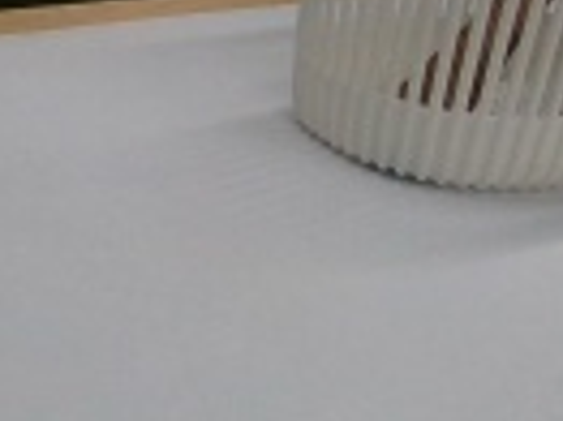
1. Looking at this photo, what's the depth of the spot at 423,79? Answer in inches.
Depth: 13.2 inches.
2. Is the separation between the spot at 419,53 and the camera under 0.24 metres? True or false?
False
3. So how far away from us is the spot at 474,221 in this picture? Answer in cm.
It's 33.8 centimetres away.
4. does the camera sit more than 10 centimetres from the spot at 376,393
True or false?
True
